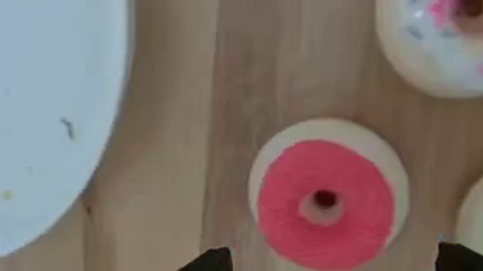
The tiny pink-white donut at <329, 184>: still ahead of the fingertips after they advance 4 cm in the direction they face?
No
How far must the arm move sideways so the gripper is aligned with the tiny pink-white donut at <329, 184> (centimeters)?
0.2 cm right
